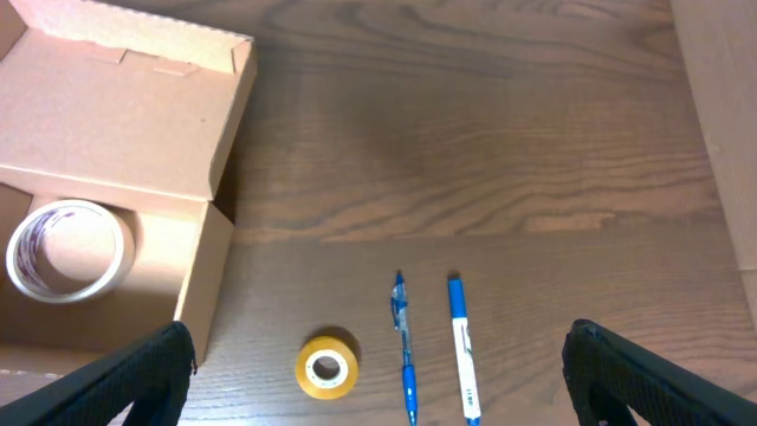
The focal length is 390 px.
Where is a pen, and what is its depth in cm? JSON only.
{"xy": [398, 291], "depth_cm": 38.8}
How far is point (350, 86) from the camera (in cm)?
43.5
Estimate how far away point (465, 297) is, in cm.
40.2
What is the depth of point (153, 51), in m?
0.331
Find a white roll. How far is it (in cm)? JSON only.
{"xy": [59, 211], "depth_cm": 34.2}
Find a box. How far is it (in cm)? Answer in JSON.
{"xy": [127, 81], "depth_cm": 32.0}
